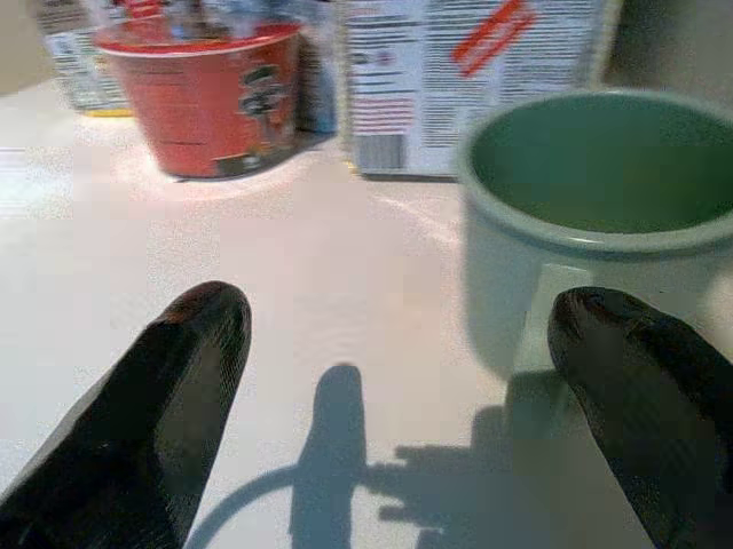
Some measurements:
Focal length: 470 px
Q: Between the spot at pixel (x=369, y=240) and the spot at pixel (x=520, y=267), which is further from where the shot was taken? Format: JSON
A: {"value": "spot at pixel (x=369, y=240)"}
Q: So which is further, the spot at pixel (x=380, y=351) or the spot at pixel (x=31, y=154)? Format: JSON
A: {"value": "spot at pixel (x=31, y=154)"}
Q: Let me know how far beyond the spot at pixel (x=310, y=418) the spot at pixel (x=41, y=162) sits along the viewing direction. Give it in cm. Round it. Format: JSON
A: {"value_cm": 19}
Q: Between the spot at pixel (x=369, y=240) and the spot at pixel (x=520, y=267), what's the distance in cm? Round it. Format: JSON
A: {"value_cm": 14}
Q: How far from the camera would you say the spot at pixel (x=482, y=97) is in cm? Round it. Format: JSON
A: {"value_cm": 26}
